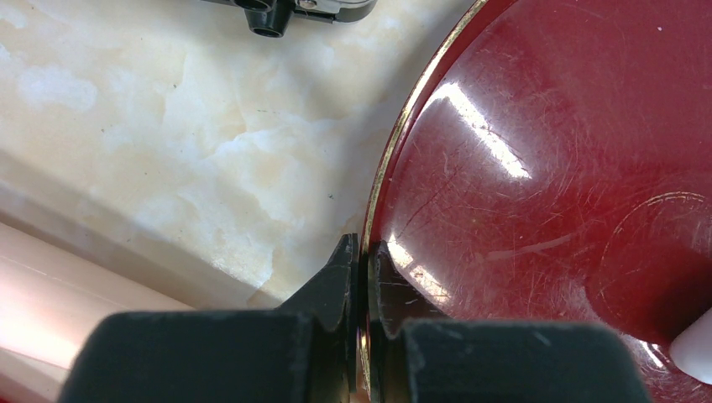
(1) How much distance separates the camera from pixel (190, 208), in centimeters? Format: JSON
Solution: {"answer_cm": 14.4}
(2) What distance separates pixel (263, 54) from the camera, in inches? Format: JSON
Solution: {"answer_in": 5.4}
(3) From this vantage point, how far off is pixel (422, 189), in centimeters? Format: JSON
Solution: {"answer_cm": 15.3}
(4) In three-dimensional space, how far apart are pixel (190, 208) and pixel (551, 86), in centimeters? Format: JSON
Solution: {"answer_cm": 15.7}
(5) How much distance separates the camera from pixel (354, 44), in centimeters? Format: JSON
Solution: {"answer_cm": 14.1}
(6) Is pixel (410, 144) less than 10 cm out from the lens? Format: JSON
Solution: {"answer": false}
